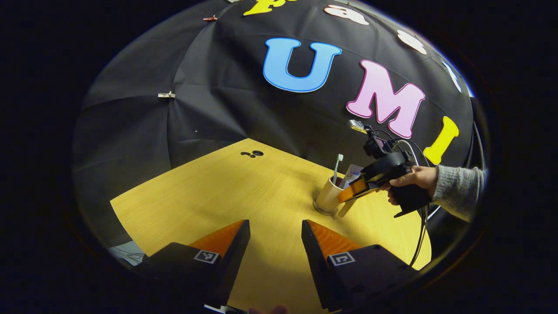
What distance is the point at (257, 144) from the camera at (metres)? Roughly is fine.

0.75 metres

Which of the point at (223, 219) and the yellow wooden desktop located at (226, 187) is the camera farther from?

the yellow wooden desktop located at (226, 187)

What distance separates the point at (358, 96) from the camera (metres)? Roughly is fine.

0.45 metres

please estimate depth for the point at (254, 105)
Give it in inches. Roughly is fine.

24 inches

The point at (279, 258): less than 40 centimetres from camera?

yes

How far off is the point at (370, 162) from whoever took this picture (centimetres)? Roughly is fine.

59 centimetres

